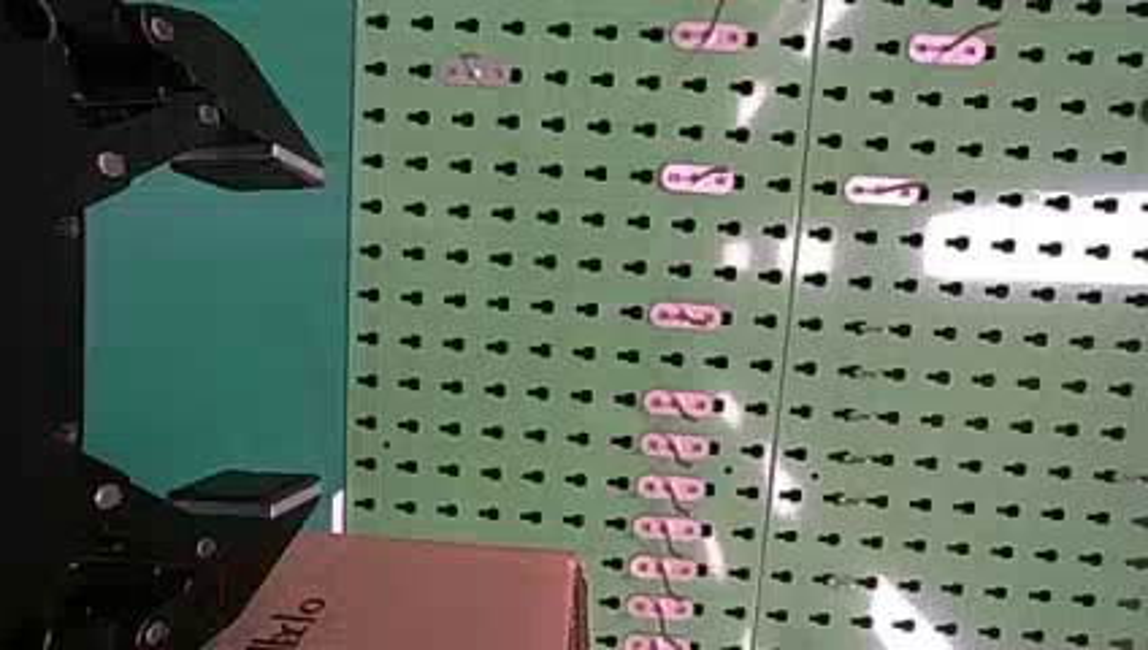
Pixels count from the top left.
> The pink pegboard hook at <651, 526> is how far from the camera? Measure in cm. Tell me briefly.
Roughly 68.0 cm from the viewpoint.
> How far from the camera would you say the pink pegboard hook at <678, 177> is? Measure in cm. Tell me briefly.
Its depth is about 62.5 cm.
